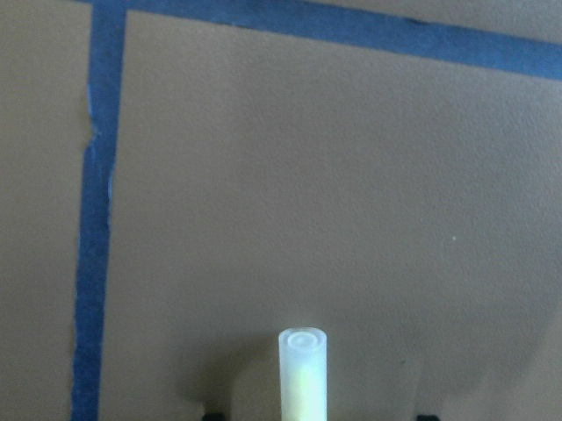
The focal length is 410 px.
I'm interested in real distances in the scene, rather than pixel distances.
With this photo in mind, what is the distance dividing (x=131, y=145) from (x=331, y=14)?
0.073m

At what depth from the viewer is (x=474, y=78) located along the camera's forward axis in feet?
0.410

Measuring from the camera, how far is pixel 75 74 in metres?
0.122

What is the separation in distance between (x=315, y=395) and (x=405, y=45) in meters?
0.116

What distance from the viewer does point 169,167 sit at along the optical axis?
0.129 meters

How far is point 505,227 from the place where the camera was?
0.135 meters

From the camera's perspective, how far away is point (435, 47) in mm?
123

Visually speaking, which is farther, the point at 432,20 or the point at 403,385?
the point at 403,385

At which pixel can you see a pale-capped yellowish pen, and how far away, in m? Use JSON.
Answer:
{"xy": [304, 378], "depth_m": 0.135}

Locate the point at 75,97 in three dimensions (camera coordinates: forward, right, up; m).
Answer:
(0.124, -0.063, 0.034)

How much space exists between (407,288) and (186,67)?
0.332ft

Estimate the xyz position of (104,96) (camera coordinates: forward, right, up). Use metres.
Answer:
(0.124, -0.054, 0.035)

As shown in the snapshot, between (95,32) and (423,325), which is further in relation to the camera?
(423,325)

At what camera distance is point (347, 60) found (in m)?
0.123

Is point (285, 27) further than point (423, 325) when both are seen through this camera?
No

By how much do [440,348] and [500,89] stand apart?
0.293 ft

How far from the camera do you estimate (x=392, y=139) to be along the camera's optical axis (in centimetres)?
12.8

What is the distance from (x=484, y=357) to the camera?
0.145 meters
